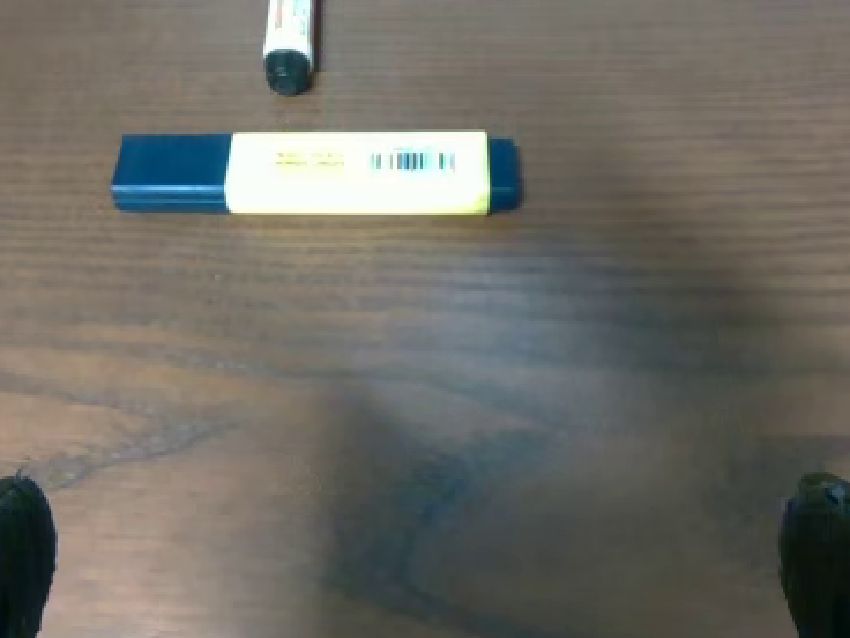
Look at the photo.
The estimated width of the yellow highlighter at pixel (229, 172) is 2.4 cm.
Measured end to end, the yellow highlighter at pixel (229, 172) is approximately 11.6 cm.
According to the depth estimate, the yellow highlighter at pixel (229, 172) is 21.5 cm from the camera.
